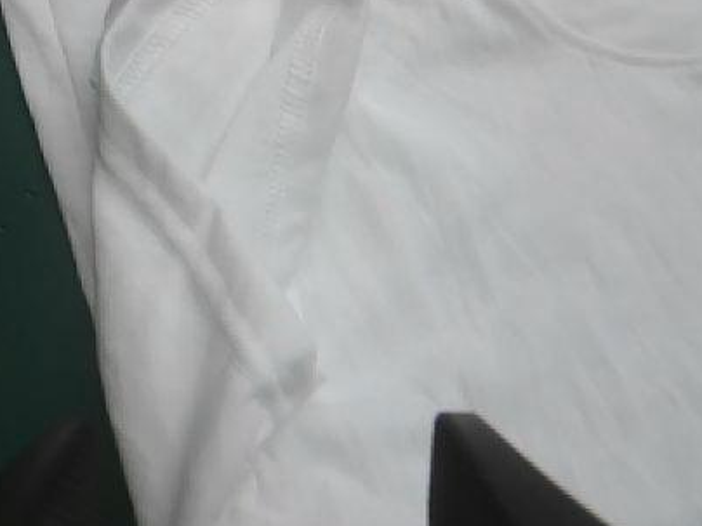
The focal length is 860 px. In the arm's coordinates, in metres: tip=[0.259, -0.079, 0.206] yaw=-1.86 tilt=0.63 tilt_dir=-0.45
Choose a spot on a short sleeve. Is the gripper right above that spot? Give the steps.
Short sleeve: pixel (214, 141)
Going straight down, the gripper lands at: (226, 478)
Gap right in the image ~ 0.001 m
Gap up in the image ~ 0.106 m
Image right, in the arm's axes = (cos(yaw), sin(yaw)) = (cos(-1.86), sin(-1.86)) = (-0.285, -0.958)
Image up, in the arm's axes = (-sin(yaw), cos(yaw)) = (0.958, -0.285)
Move = gap right * image right + gap up * image up = 0.001 * (-0.285, -0.958) + 0.106 * (0.958, -0.285) = (0.101, -0.031) m
New position = tip + move = (0.259, -0.079) + (0.101, -0.031) = (0.360, -0.110) m
Length of the move = sqrt(0.101**2 + (-0.031)**2) = 0.106 m
Lined up (within 0.02 m)? 0.106 >= 0.02, so no
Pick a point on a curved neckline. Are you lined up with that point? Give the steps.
Curved neckline: pixel (579, 18)
Going straight down, the gripper lands at: (226, 478)
Gap right in the image ~ 0.131 m
Gap up in the image ~ 0.155 m
Image right, in the arm's axes = (cos(yaw), sin(yaw)) = (cos(-1.86), sin(-1.86)) = (-0.285, -0.958)
Image up, in the arm's axes = (-sin(yaw), cos(yaw)) = (0.958, -0.285)
Move = gap right * image right + gap up * image up = 0.131 * (-0.285, -0.958) + 0.155 * (0.958, -0.285) = (0.111, -0.170) m
New position = tip + move = (0.259, -0.079) + (0.111, -0.170) = (0.370, -0.249) m
Length of the move = sqrt(0.111**2 + (-0.170)**2) = 0.203 m
Lined up (within 0.02 m)? 0.203 >= 0.02, so no
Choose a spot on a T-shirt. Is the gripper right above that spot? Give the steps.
T-shirt: pixel (492, 313)
Going straight down, the gripper lands at: (226, 478)
Gap right in the image ~ 0.089 m
Gap up in the image ~ 0.048 m
Image right, in the arm's axes = (cos(yaw), sin(yaw)) = (cos(-1.86), sin(-1.86)) = (-0.285, -0.958)
Image up, in the arm's axes = (-sin(yaw), cos(yaw)) = (0.958, -0.285)
Move = gap right * image right + gap up * image up = 0.089 * (-0.285, -0.958) + 0.048 * (0.958, -0.285) = (0.021, -0.099) m
New position = tip + move = (0.259, -0.079) + (0.021, -0.099) = (0.280, -0.178) m
Length of the move = sqrt(0.021**2 + (-0.099)**2) = 0.101 m
Lined up (within 0.02 m)? 0.101 >= 0.02, so no
